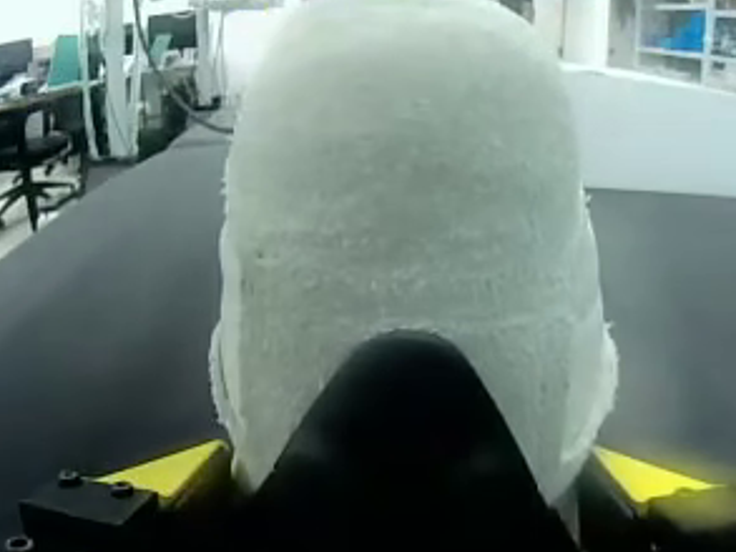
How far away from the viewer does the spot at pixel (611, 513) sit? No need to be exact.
83 millimeters

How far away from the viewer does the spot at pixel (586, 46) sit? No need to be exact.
4263 millimeters

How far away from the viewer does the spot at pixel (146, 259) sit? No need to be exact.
282 millimeters

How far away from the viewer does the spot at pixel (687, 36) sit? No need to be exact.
3545 millimeters

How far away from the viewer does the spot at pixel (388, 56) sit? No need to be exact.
79 millimeters

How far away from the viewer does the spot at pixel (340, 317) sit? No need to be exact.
83 millimeters

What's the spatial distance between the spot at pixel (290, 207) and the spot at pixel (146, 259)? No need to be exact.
228 millimeters

